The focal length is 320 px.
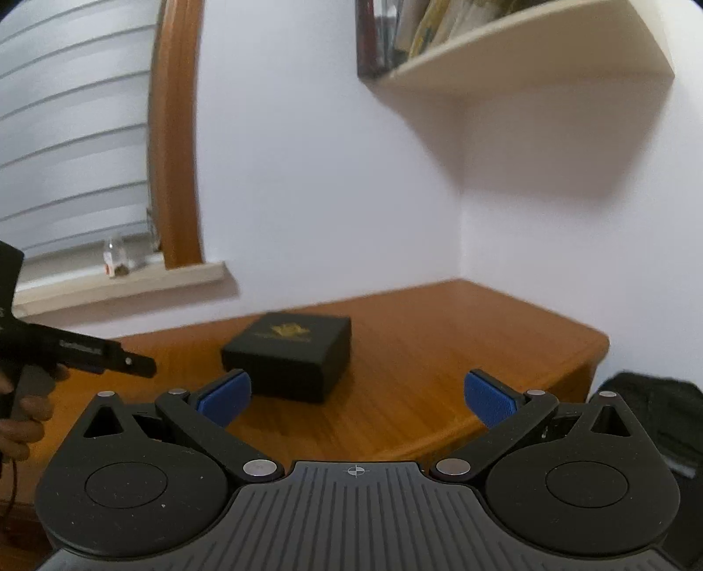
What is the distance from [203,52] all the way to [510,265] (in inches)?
30.11

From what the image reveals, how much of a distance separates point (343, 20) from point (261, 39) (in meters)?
0.19

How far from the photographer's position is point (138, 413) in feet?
0.23

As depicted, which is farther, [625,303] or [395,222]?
[395,222]

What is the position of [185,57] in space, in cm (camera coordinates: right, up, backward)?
(-31.3, 42.8, -42.7)

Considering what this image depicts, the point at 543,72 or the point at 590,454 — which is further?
the point at 543,72

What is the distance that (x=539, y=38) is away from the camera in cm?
29.7

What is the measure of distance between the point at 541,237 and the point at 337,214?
41.3 centimetres

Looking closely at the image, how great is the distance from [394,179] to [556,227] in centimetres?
35.0

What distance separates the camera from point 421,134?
67.4cm

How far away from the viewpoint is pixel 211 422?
0.231 ft

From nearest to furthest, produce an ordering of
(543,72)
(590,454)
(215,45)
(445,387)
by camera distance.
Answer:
(590,454), (445,387), (543,72), (215,45)

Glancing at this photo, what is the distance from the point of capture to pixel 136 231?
542 mm

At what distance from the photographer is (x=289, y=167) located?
583mm

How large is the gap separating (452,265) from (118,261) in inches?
29.65

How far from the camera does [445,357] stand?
0.45m

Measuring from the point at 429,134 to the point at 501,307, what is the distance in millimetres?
415

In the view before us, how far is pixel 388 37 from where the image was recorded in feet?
1.63

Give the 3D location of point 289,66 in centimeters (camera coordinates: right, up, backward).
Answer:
(-12.9, 43.7, -52.1)

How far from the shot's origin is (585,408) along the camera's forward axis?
2.77 inches

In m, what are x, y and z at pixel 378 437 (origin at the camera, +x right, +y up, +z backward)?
(0.021, -0.143, -0.301)

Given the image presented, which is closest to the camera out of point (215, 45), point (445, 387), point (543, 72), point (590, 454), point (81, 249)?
point (590, 454)

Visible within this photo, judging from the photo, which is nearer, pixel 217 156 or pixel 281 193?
pixel 217 156
